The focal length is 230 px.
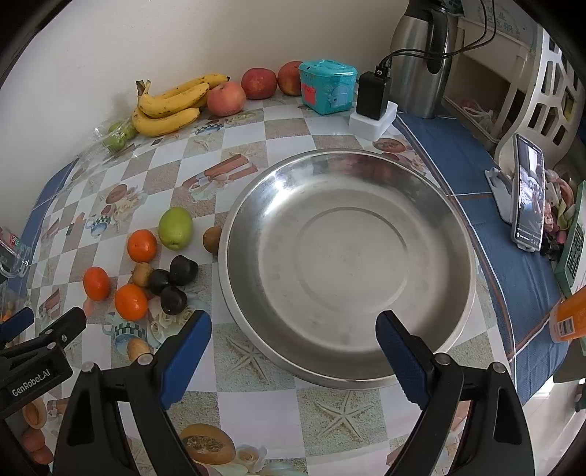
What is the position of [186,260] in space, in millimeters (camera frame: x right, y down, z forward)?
(-99, 8, 196)

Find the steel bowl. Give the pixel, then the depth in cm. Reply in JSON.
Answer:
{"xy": [458, 234], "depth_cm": 17.9}

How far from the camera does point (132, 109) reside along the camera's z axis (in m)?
0.379

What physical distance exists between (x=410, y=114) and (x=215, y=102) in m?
0.370

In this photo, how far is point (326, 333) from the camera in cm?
17.7

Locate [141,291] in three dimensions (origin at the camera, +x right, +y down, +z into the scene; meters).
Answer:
(-0.149, 0.039, 0.184)

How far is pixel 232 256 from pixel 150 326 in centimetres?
11.7

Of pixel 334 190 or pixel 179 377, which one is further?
pixel 334 190

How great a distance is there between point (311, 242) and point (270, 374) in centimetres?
12.8

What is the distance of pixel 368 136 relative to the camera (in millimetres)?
288

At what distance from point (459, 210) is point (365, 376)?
235mm

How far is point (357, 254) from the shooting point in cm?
20.9

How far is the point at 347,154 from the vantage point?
0.231m

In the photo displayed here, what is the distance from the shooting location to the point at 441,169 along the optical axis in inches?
10.26

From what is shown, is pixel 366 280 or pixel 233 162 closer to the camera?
pixel 366 280

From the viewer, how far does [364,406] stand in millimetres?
143

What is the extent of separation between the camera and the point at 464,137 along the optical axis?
0.310 meters

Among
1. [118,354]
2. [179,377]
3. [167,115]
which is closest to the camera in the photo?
[179,377]

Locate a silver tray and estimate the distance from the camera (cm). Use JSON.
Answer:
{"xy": [447, 207], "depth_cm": 19.0}
